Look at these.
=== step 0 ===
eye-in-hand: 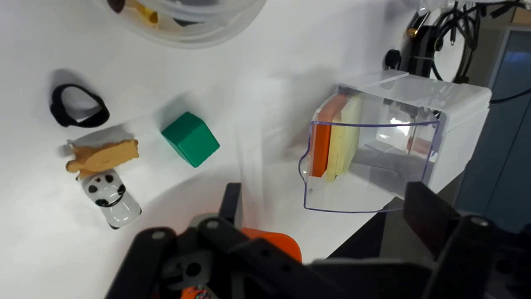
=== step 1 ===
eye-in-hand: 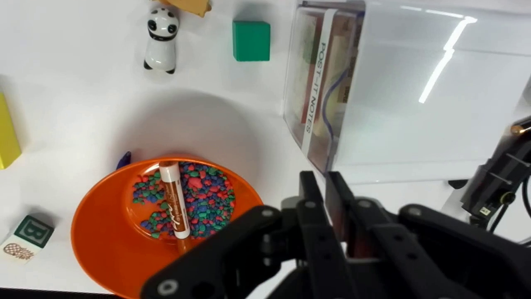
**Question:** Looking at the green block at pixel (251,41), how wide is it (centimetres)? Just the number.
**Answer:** 3.3

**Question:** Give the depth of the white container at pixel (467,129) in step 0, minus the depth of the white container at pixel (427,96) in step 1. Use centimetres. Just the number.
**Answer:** 15.1

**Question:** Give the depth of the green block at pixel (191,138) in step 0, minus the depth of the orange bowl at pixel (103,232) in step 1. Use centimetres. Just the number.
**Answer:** -6.1

